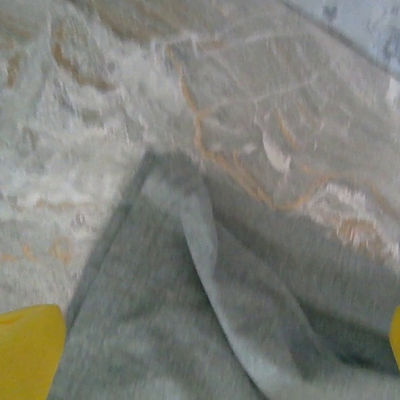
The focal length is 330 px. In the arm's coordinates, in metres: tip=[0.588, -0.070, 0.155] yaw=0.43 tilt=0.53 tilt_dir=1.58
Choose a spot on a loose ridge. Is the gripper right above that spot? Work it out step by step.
Loose ridge: at (202, 251)
Spot straight below the gripper: (182, 259)
Error right in the image ≈ 0.011 m
Error up in the image ≈ 0.007 m
Image right, in the arm's axes = (cos(yaw), sin(yaw)) = (cos(0.43), sin(0.43)) = (0.909, 0.417)
Image up, in the arm's axes = (-sin(yaw), cos(yaw)) = (-0.417, 0.909)
Move = error right × image right + error up × image up = 0.011 × (0.909, 0.417) + 0.007 × (-0.417, 0.909) = (0.007, 0.011) m
Goal = tip + move = (0.588, -0.070) + (0.007, 0.011) = (0.595, -0.059) m
Length of the move = √(0.007² + 0.011²) = 0.013 m
Lined up (within 0.02 m)? 0.013 < 0.02, so yes
